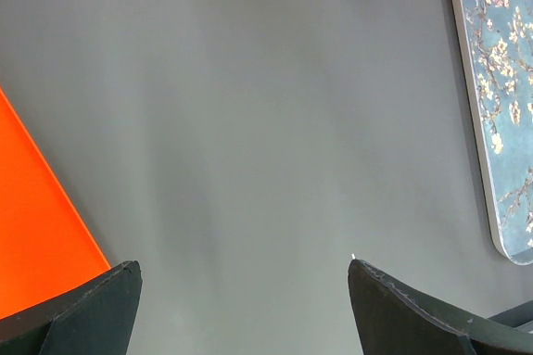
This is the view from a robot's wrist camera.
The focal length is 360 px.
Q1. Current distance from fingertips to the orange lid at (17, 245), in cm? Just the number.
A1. 19.7

